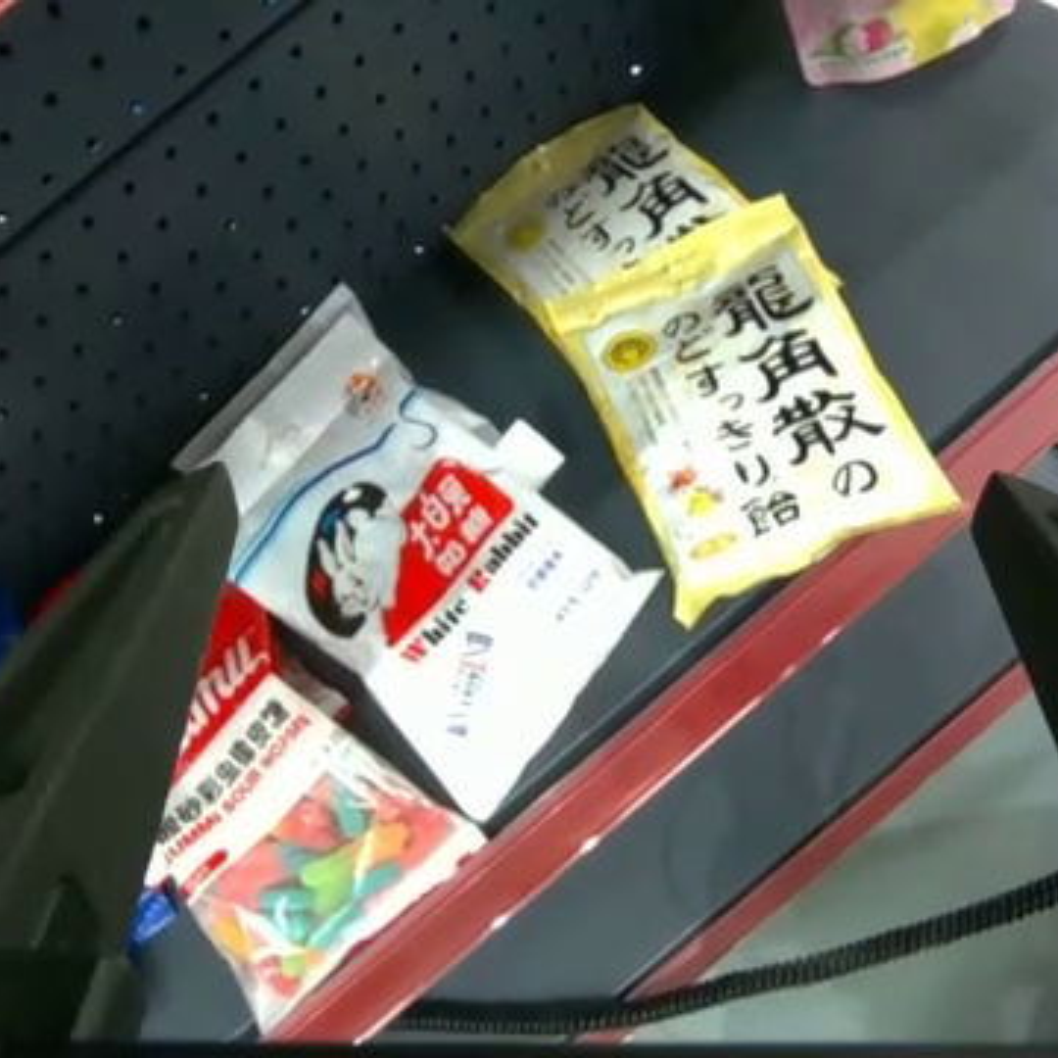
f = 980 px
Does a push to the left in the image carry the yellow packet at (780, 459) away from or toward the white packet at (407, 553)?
toward
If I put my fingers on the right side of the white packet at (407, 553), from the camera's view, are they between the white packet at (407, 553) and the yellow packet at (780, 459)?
yes
